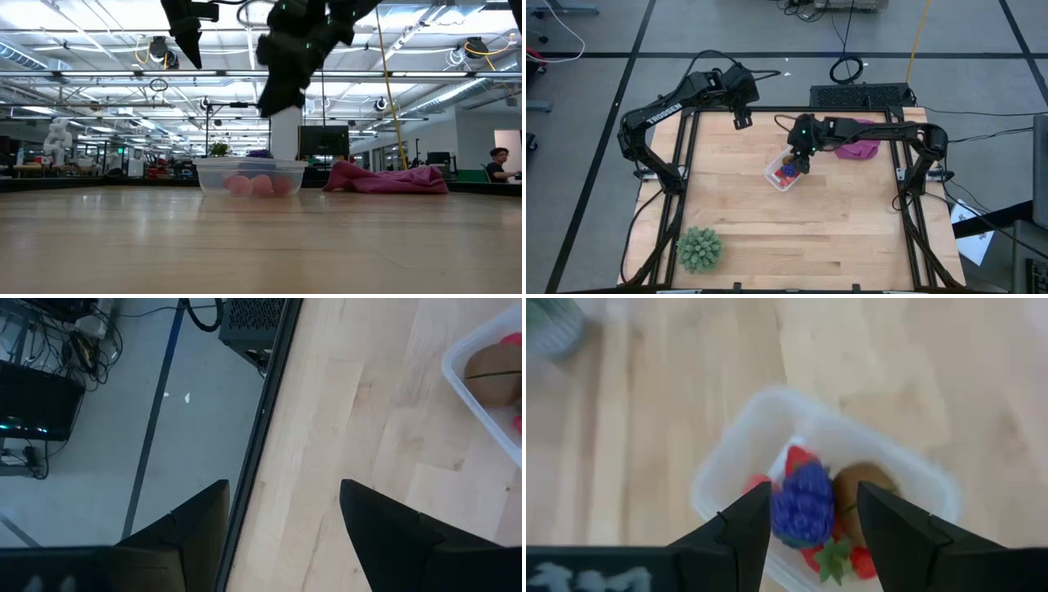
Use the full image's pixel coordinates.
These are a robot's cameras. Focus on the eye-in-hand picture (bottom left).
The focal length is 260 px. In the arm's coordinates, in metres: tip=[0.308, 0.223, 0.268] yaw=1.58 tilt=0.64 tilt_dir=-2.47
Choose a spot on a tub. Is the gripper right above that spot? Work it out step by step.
Tub: at (469, 390)
Going straight down, the gripper lands at: (354, 487)
Offset right in the picture ≈ 0.128 m
Offset up in the picture ≈ 0.104 m
Picture right, in the arm's axes = (cos(yaw), sin(yaw)) = (cos(1.58), sin(1.58)) = (-0.009, 1.000)
Picture up, in the arm's axes = (-sin(yaw), cos(yaw)) = (-1.000, -0.009)
Move = offset right · picture right + offset up · picture up = 0.128 · (-0.009, 1.000) + 0.104 · (-1.000, -0.009) = (-0.105, 0.127) m
Target = tip + move = (0.308, 0.223) + (-0.105, 0.127) = (0.203, 0.350) m
Length of the move = √((-0.105)² + 0.127²) = 0.165 m
Lined up (within 0.02 m)? 0.165 ≥ 0.02, so no
